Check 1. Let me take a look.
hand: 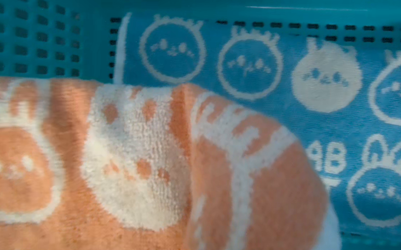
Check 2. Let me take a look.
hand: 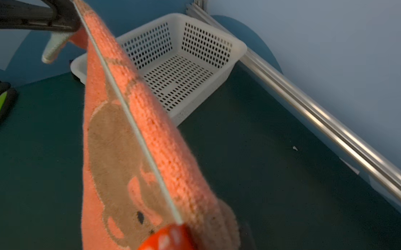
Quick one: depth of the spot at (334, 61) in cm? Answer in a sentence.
In this image, the depth of the spot at (334, 61) is roughly 47.5 cm.
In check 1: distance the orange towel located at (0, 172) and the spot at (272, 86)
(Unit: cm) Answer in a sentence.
The spot at (272, 86) lies at a distance from the orange towel located at (0, 172) of about 15.8 cm.
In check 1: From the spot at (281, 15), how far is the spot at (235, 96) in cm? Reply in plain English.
Straight-line distance, the spot at (281, 15) to the spot at (235, 96): 7.3 cm.
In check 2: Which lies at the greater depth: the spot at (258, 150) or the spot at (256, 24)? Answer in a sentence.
Between the spot at (258, 150) and the spot at (256, 24), the object deeper in the scene is the spot at (256, 24).
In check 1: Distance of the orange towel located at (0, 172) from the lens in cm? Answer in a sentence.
Along the camera's viewing axis, the orange towel located at (0, 172) is 10.3 cm out.
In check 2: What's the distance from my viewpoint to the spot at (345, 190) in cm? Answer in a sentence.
The estimated depth of the spot at (345, 190) from the camera is 48.5 cm.
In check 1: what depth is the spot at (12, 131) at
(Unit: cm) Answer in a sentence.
Looking through the camera, the spot at (12, 131) is about 9.9 cm away.
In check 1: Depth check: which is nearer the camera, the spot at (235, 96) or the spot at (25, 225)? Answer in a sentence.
Looking at the spot at (235, 96) and the spot at (25, 225), the camera sits closer to the spot at (25, 225).
